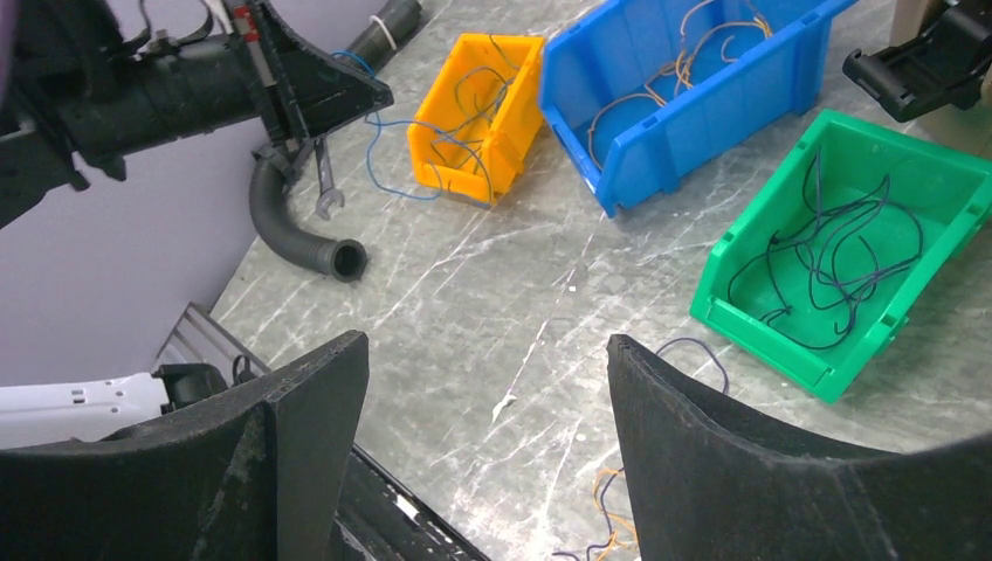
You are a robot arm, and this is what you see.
distance gripper fingertips→the blue bin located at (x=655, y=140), in mm? Just the number.
330

